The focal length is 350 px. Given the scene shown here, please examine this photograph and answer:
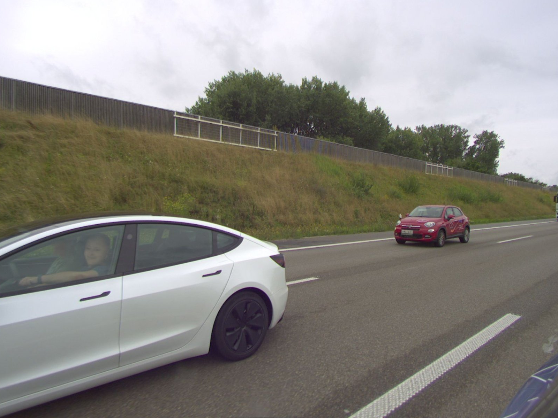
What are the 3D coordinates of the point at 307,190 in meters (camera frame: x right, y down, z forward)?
(2.23, -1.46, 27.60)

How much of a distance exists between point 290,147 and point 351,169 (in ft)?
23.6

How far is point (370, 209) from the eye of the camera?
2937 centimetres

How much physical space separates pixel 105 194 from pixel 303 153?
68.1 ft

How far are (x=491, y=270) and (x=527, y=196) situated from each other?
81.9 meters

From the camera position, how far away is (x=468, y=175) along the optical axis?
66.8 meters

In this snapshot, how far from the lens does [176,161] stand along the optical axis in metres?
22.3

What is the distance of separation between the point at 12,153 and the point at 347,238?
16.5 meters

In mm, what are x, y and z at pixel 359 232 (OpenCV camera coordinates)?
(4764, 1329, 20955)

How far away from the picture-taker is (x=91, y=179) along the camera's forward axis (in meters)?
17.2

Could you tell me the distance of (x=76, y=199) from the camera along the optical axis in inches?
600

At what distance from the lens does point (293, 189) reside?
26168mm

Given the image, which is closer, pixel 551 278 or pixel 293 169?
pixel 551 278

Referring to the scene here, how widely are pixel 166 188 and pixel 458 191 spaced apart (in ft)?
128

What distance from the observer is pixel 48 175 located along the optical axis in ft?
52.3

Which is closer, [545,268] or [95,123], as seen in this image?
[545,268]

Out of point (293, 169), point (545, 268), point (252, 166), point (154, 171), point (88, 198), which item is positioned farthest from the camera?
point (293, 169)

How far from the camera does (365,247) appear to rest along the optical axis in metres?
12.7

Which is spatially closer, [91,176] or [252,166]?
[91,176]

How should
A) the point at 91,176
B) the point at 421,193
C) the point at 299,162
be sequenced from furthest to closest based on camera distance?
the point at 421,193
the point at 299,162
the point at 91,176

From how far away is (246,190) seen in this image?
2299cm

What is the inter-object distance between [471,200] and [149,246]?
5367 centimetres

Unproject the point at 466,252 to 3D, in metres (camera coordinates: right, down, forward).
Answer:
(6.14, 1.37, 11.68)
